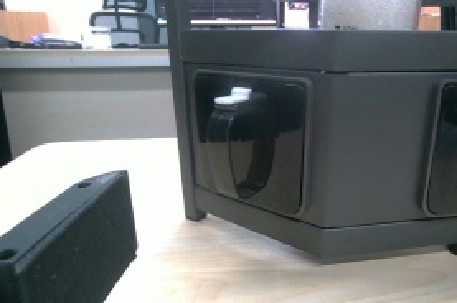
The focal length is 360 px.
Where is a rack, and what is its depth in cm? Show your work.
Location: (383, 134)
Edge pixels: (365, 253), (397, 32)
Apparent size = sqrt((397 - 365)^2 + (253 - 32)^2) = 223 px
Real size: about 9.8 cm
Distance from the camera = focal length * real size / apparent size = 360 * 9.8 / 223 = 15.8 cm
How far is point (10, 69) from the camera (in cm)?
137.5
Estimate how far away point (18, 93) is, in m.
1.407
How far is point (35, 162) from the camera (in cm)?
32.4
